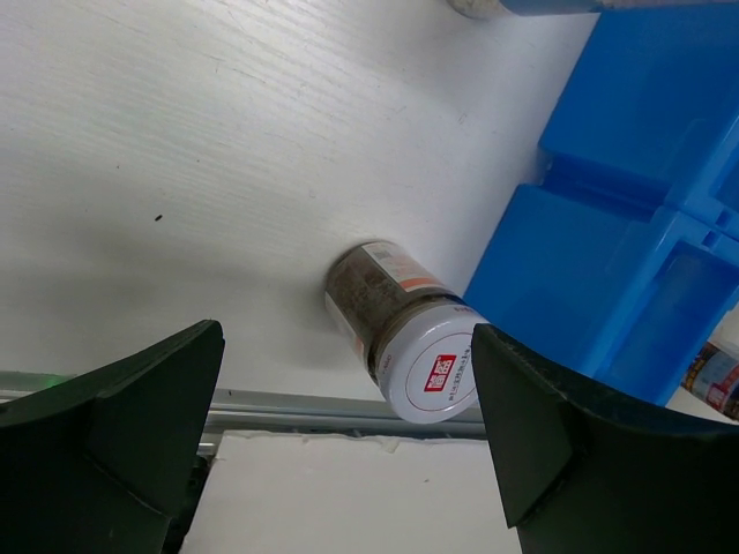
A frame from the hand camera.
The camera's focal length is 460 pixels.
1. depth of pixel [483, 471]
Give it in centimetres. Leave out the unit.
42.8
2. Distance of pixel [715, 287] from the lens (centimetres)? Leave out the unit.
36.8
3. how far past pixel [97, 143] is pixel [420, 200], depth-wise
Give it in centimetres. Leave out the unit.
7.6
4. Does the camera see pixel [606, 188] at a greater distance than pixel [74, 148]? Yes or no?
Yes.
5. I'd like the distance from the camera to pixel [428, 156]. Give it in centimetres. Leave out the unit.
26.6
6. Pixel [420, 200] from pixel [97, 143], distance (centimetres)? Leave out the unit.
17.2
